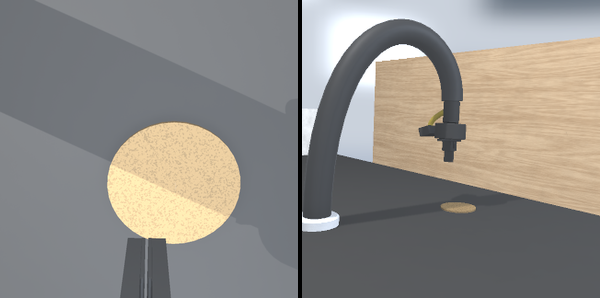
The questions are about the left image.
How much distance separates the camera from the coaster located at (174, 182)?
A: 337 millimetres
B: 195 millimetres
B
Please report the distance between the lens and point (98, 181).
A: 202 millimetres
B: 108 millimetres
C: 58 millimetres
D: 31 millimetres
A
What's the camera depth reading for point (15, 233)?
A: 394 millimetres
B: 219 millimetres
B
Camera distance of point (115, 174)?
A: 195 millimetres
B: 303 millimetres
A
